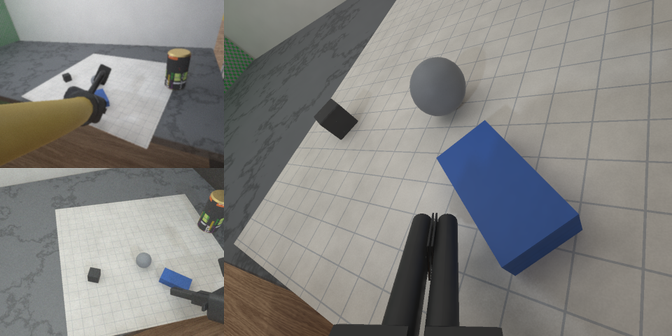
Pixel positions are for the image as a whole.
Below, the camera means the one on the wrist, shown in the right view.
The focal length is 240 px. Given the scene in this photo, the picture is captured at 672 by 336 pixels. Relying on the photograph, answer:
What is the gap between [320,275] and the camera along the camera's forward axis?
0.581 feet

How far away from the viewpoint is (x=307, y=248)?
0.20 meters

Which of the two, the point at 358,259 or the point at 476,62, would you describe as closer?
the point at 358,259

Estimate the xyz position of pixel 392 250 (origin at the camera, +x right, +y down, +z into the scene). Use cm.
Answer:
(-3.6, 5.3, 15.7)

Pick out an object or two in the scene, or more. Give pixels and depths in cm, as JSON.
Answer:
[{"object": "ball", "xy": [438, 86], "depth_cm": 16.6}, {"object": "block", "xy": [507, 199], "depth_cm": 11.3}]

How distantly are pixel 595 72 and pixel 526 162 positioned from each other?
8.3 centimetres

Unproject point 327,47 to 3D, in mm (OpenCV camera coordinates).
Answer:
(-252, -252, 507)

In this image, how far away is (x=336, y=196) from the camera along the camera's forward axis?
21.8 centimetres

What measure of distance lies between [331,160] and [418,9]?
9.97 inches

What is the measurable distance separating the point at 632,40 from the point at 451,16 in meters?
0.20

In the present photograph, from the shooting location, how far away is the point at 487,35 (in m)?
0.23

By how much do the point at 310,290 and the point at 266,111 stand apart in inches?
17.95

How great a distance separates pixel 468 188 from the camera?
12.7 cm

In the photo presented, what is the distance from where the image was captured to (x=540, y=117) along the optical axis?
0.15 m

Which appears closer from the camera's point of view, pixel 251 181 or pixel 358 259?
pixel 358 259

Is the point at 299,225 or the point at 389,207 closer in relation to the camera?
the point at 389,207

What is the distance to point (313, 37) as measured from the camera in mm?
623

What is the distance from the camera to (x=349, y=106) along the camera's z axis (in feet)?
0.99
